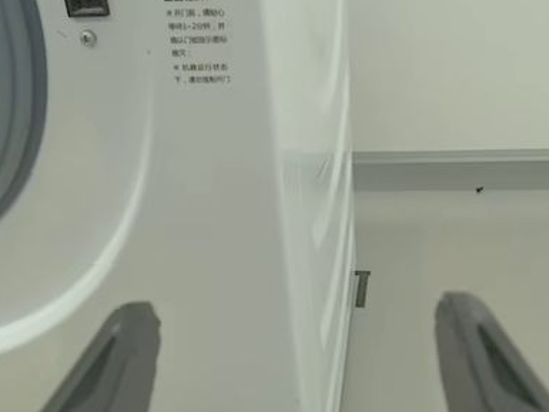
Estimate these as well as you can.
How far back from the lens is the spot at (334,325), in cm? The distance from the camera to the spot at (334,325) is 65.5 centimeters.
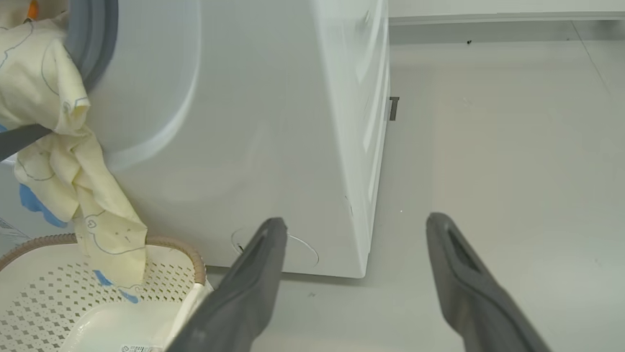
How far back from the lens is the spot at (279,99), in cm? The distance from the camera to the spot at (279,99) is 26.5 centimeters.
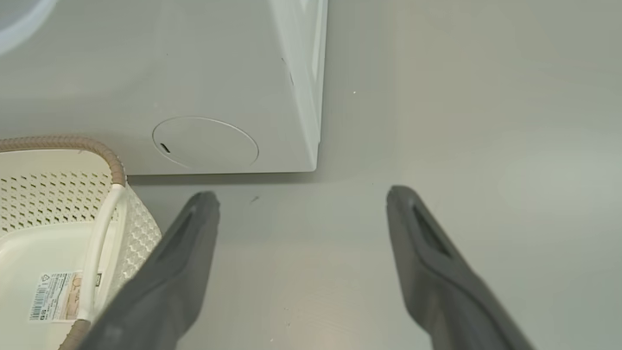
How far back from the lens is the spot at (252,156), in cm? The distance from the camera to the spot at (252,156) is 45.1 centimeters.
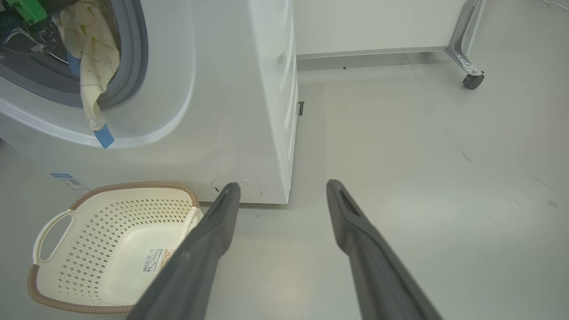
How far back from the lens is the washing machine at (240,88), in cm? The distance from the camera to the washing machine at (240,88) is 28.2 centimeters.
